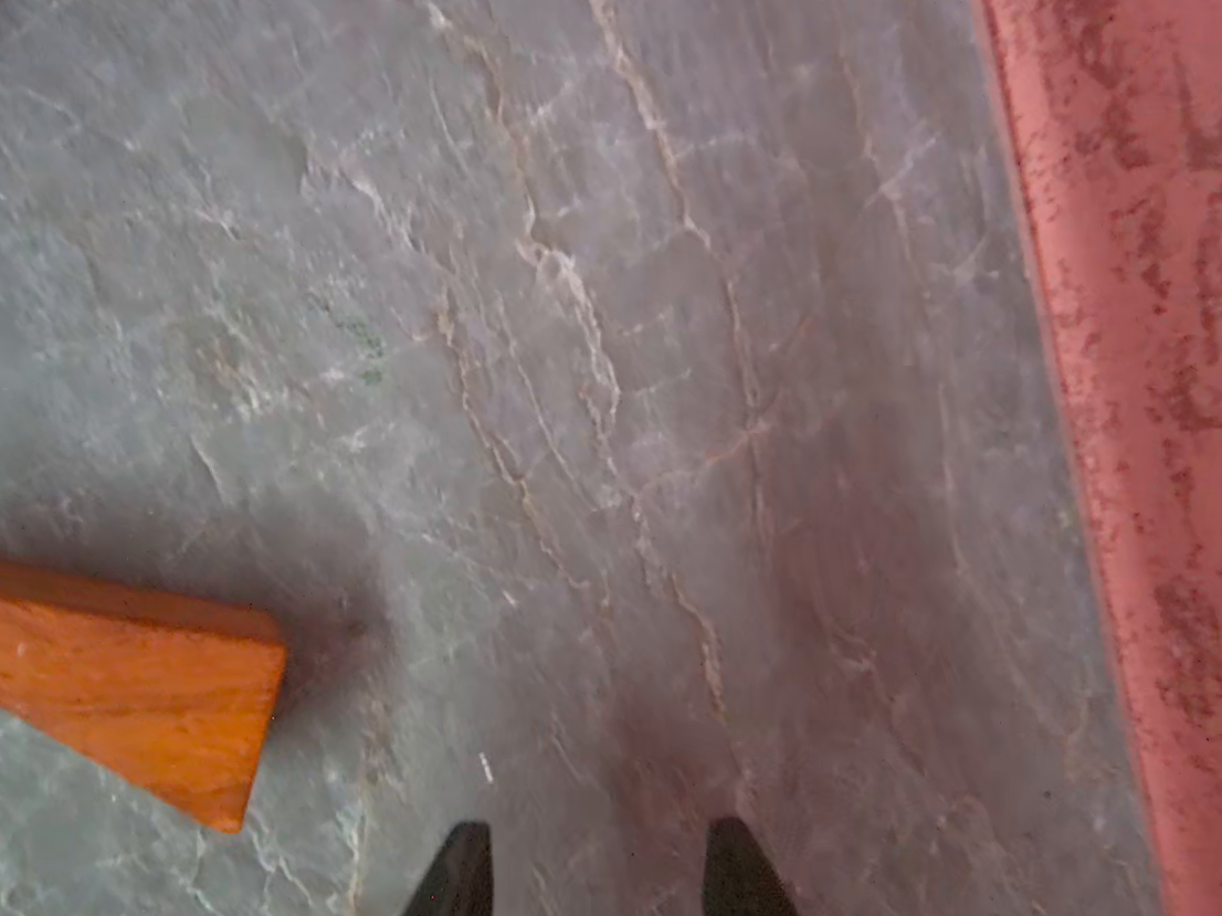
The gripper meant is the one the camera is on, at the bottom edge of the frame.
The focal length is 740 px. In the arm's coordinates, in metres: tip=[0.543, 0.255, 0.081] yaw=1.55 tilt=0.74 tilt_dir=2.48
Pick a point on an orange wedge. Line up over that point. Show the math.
Orange wedge: pixel (54, 673)
Where the gripper would land: (444, 751)
Gap right in the image ≈ -0.061 m
Gap up in the image ≈ 0.023 m
Image right, in the arm's axes = (cos(yaw), sin(yaw)) = (cos(1.55), sin(1.55)) = (0.021, 1.000)
Image up, in the arm's axes = (-sin(yaw), cos(yaw)) = (-1.000, 0.021)
Move = gap right * image right + gap up * image up = -0.061 * (0.021, 1.000) + 0.023 * (-1.000, 0.021) = (-0.024, -0.061) m
New position = tip + move = (0.543, 0.255) + (-0.024, -0.061) = (0.519, 0.194) m
Distance to move = sqrt((-0.024)^2 + (-0.061)^2) = 0.066 m
Already lined up (within 0.02 m)? 0.066 >= 0.02, so no
